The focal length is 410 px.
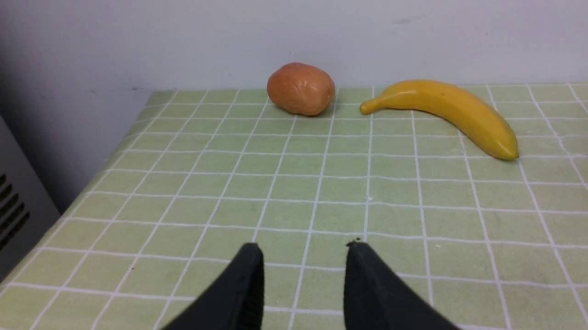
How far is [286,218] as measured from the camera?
36.8 centimetres

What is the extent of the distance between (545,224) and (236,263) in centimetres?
32.0

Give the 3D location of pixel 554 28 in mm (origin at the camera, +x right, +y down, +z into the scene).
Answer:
(296, -163, 478)

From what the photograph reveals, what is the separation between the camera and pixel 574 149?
1.346ft

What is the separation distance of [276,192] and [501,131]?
225 millimetres

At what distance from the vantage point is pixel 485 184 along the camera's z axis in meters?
0.38

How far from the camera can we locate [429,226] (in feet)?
1.14

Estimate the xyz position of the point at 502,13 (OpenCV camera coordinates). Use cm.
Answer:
(23.6, -18.0, 47.7)

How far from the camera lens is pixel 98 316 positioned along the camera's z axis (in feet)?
0.99

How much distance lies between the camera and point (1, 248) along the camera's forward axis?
0.54 metres

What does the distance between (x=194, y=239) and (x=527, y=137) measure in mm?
350

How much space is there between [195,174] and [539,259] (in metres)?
0.32

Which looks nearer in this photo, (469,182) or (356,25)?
(469,182)

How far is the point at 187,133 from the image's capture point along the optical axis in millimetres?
504

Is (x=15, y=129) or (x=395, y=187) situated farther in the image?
(x=15, y=129)

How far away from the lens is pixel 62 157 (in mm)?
750

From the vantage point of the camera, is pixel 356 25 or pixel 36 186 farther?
pixel 36 186

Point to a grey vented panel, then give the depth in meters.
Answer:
[14, 206], 0.567 meters
